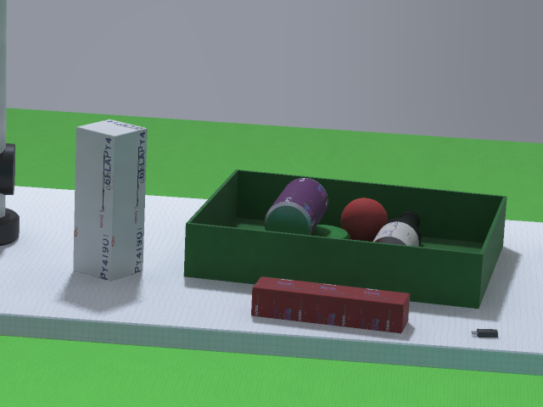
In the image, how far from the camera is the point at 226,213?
310.1cm

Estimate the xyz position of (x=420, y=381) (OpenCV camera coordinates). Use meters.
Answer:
(0.363, 0.433, 5.233)

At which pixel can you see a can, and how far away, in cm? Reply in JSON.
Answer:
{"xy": [298, 208], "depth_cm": 290.0}

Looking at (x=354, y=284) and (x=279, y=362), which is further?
(x=279, y=362)

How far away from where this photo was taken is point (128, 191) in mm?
2853

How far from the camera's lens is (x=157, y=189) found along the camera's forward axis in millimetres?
6801

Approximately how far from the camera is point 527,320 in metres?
2.786

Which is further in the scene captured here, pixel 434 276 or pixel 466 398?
pixel 466 398

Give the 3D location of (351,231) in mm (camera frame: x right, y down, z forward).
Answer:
(112, 40, 3011)

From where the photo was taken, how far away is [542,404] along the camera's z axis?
512.0 cm

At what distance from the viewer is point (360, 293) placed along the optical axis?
2736 millimetres

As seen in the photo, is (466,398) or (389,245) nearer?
(389,245)

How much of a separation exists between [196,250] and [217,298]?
0.314 feet

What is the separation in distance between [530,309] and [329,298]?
0.289 metres

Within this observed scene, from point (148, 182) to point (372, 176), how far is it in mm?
753

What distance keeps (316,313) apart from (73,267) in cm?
37.0

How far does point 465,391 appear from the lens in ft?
16.992

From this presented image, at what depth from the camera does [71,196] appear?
3.254m
